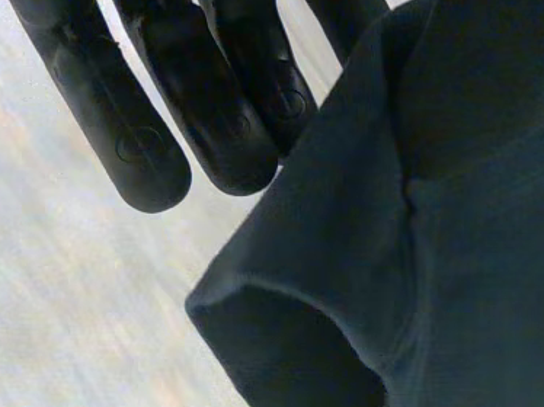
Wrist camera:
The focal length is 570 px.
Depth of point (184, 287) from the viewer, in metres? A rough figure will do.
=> 0.56
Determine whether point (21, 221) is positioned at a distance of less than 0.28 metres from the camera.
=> no
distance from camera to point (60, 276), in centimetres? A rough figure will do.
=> 55
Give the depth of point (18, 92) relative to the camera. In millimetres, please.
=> 561
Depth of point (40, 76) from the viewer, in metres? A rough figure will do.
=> 0.56
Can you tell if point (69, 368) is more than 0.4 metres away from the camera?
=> yes
